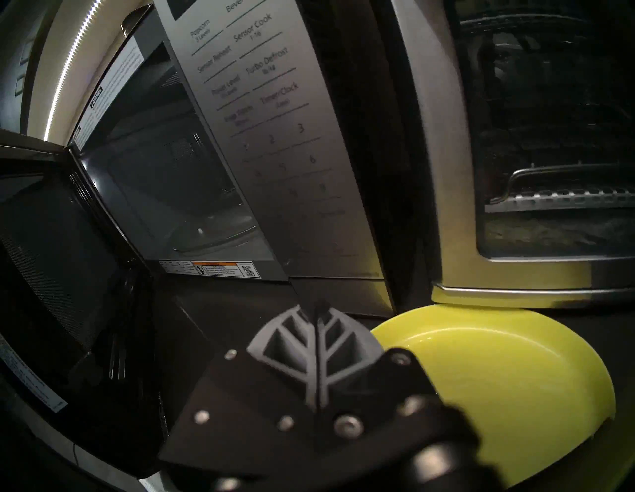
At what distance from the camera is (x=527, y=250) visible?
4.45 inches

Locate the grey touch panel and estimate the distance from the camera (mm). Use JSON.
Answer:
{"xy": [268, 137], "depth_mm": 135}

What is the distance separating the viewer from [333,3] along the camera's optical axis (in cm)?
10.4

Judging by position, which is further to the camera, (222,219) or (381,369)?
(222,219)

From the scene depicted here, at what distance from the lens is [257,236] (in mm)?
321

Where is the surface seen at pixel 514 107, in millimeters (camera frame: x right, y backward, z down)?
(87, -87, -58)

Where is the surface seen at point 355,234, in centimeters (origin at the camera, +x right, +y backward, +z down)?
(2.6, -15.2, -0.4)

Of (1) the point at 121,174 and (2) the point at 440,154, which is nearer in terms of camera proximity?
(2) the point at 440,154

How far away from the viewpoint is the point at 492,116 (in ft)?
0.303

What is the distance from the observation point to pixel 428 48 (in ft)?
0.279

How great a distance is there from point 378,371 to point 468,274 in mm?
97

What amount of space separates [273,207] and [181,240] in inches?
12.91

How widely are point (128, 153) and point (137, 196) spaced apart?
0.287ft

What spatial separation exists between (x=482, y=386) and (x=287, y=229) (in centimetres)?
16.8

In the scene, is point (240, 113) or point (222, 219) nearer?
point (240, 113)

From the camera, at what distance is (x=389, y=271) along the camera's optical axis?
0.545 feet

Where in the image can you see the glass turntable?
(212, 237)

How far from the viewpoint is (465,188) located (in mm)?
109

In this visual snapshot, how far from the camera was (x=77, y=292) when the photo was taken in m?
0.350
